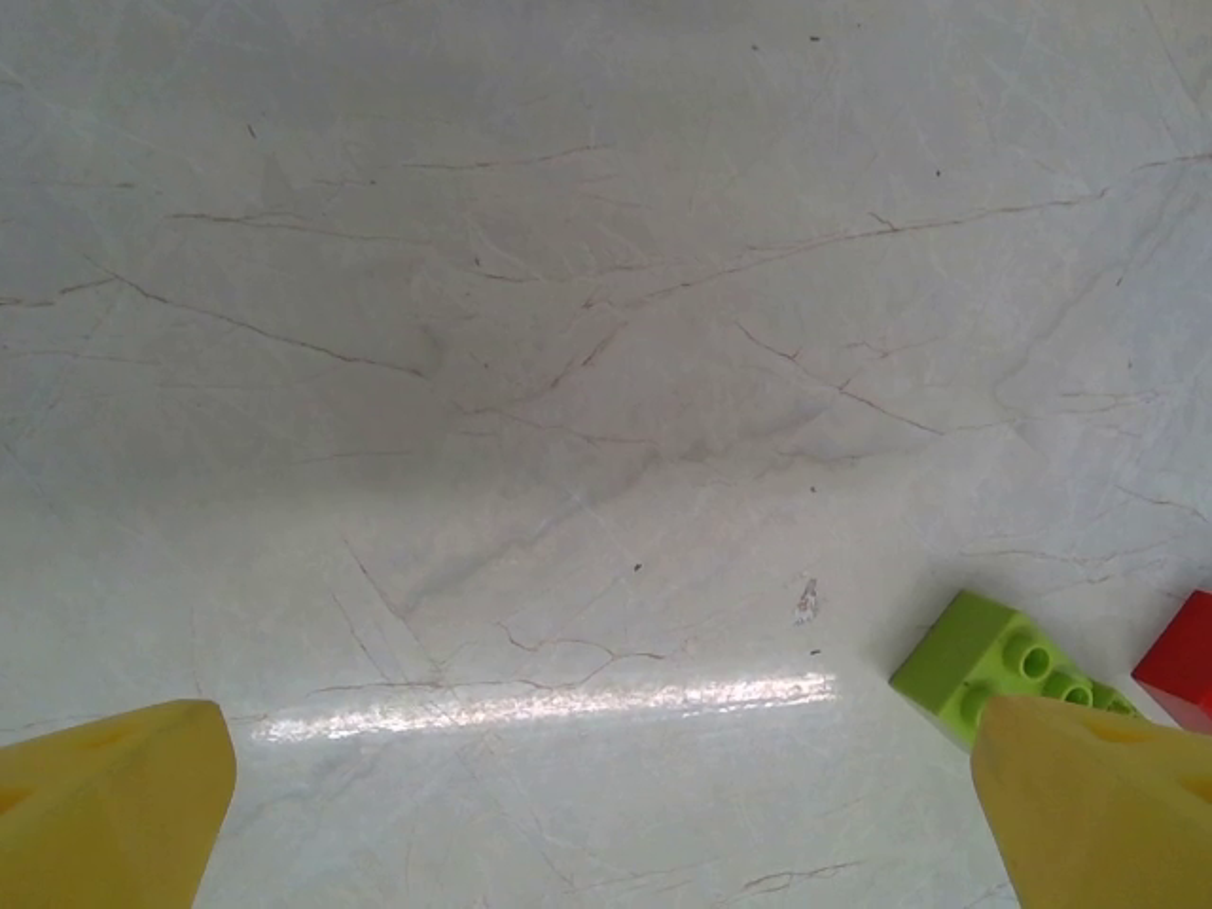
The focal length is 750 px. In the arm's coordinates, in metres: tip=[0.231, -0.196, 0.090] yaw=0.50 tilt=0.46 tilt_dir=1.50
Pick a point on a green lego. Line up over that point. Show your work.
Green lego: at (981, 652)
Going straight down, the gripper lands at: (513, 595)
Gap right in the picture ~ 0.106 m
Gap up in the picture ~ -0.017 m
Picture right, in the arm's axes = (cos(yaw), sin(yaw)) = (cos(0.50), sin(0.50)) = (0.878, 0.479)
Picture up, in the arm's axes = (-sin(yaw), cos(yaw)) = (-0.479, 0.878)
Move = gap right * picture right + gap up * picture up = 0.106 * (0.878, 0.479) + (-0.017) * (-0.479, 0.878) = (0.101, 0.036) m
New position = tip + move = (0.231, -0.196) + (0.101, 0.036) = (0.332, -0.160) m
Length of the move = sqrt(0.101**2 + 0.036**2) = 0.107 m
Lined up already (within 0.02 m)? 0.107 >= 0.02, so no
